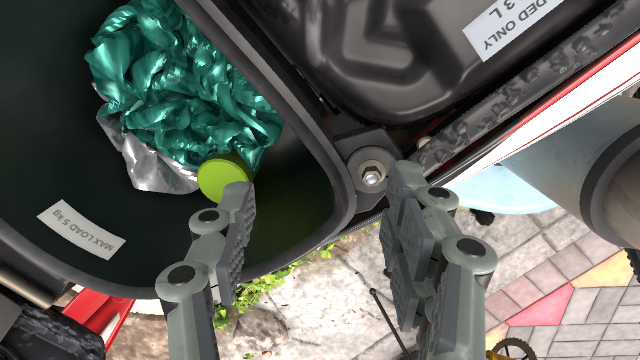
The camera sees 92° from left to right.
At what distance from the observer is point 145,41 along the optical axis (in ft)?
0.878

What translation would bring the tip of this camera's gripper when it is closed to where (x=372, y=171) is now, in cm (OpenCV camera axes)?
(3.0, -1.8, 3.2)

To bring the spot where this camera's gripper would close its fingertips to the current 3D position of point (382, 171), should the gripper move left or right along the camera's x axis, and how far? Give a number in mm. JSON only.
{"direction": "right", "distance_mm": 37}

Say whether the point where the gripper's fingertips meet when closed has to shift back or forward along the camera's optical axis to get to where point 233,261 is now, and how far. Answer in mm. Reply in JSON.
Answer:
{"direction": "back", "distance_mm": 39}

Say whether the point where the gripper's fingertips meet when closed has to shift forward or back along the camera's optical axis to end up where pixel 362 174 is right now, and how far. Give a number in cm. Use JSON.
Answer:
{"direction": "forward", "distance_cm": 3.9}

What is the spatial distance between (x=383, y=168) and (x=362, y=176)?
1.4cm

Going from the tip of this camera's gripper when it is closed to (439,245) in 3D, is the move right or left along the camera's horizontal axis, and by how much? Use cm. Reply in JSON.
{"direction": "right", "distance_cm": 3.7}

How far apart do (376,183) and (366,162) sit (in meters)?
0.014

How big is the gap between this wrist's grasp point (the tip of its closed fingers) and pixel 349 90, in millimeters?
65

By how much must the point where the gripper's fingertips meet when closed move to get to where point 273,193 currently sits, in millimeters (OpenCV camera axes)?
(-46, 0, 163)

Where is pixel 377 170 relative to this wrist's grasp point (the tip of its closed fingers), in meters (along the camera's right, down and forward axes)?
(0.033, -0.018, 0.034)

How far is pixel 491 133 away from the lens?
0.239 meters

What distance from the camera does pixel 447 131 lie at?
0.169 metres

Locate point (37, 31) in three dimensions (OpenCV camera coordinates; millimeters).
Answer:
(-195, -103, 215)

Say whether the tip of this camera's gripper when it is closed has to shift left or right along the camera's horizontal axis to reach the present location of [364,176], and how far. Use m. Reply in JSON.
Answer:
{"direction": "right", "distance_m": 0.026}

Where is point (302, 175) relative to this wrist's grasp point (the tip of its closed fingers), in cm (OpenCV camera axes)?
(-1.7, -1.7, 15.4)

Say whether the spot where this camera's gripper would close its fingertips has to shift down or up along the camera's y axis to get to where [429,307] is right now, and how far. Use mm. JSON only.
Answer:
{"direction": "down", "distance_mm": 29}

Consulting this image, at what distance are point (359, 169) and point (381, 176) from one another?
0.046 ft

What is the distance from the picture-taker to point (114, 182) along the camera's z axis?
0.312 meters

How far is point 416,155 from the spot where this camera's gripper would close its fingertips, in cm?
6.9
